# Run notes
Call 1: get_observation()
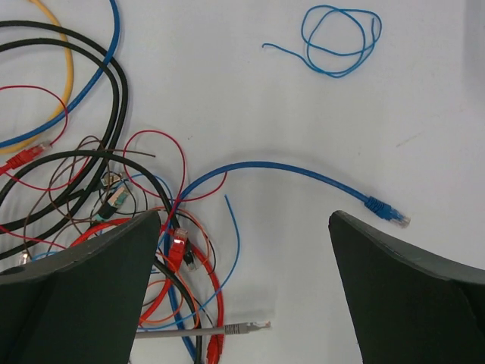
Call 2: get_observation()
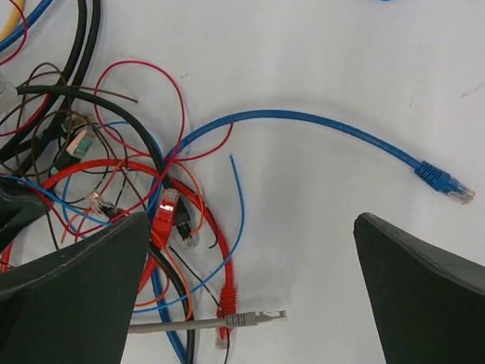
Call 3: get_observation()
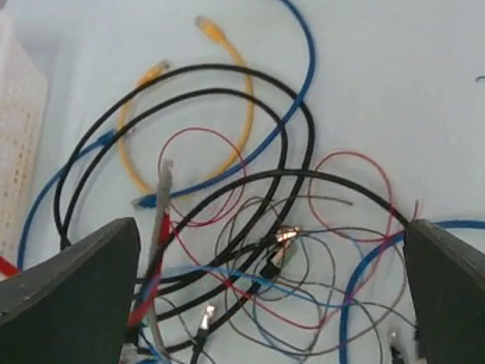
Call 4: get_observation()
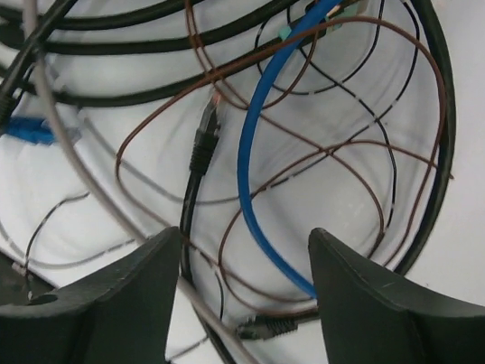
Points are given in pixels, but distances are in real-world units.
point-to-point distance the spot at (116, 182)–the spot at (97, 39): 7 cm
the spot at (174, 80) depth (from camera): 18 cm
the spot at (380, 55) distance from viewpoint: 17 cm
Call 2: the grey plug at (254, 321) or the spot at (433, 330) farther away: the grey plug at (254, 321)
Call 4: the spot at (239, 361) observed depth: 21 cm
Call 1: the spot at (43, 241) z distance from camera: 29 cm
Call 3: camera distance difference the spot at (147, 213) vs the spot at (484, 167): 14 cm
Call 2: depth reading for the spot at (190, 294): 28 cm
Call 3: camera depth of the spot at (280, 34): 57 cm
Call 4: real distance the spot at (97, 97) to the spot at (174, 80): 4 cm
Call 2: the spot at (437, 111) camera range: 27 cm
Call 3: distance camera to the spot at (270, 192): 50 cm
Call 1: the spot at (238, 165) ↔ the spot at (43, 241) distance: 21 cm
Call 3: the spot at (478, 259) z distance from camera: 11 cm
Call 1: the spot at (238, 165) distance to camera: 30 cm
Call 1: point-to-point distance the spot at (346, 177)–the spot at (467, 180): 12 cm
